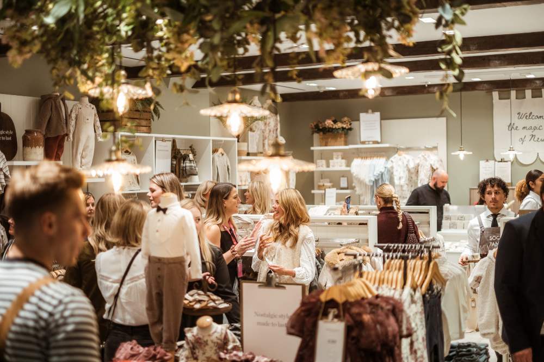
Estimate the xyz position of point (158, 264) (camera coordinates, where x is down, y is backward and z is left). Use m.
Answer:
(0.37, -2.58, 0.50)

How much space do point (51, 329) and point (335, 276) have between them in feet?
4.55

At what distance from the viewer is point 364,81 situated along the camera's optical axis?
1.99m

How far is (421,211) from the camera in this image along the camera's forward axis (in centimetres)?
840

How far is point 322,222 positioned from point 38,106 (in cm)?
339

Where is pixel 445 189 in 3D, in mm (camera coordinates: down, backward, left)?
(165, -11523, -3401)

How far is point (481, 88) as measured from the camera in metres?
10.7

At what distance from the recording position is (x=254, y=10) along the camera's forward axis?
5.50 feet

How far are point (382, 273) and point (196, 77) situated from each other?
1438 mm

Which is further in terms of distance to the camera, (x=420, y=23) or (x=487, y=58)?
(x=487, y=58)

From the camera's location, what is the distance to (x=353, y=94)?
11.5 metres

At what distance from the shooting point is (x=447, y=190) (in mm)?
11625

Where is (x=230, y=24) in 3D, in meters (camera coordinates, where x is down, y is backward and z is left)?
(-0.43, -1.62, 0.11)

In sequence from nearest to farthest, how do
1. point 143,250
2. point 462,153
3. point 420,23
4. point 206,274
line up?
point 143,250 < point 206,274 < point 420,23 < point 462,153

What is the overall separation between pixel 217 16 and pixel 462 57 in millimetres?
7340

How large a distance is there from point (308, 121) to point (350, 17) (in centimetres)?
1110

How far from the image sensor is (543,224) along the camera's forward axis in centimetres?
271

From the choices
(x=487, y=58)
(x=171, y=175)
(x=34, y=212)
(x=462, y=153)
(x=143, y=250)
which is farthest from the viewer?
(x=462, y=153)

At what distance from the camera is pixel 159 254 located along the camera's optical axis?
2.59 m

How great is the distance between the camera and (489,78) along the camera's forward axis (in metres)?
10.4

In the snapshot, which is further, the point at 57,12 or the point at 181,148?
the point at 181,148

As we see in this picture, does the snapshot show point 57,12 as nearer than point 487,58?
Yes

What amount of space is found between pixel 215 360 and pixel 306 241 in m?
1.57
